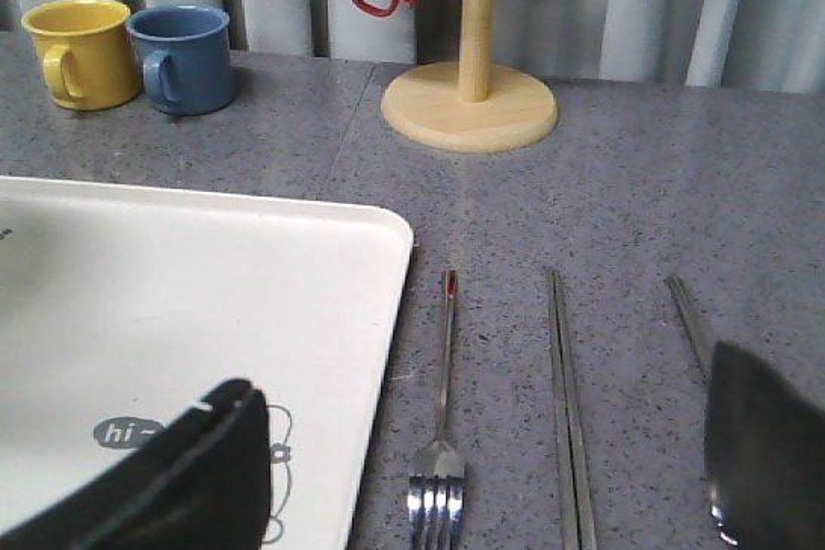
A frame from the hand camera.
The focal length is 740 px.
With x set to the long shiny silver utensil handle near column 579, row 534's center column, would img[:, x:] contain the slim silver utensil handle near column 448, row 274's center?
No
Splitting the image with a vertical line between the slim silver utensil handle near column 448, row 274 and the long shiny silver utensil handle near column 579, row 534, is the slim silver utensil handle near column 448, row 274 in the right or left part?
Left
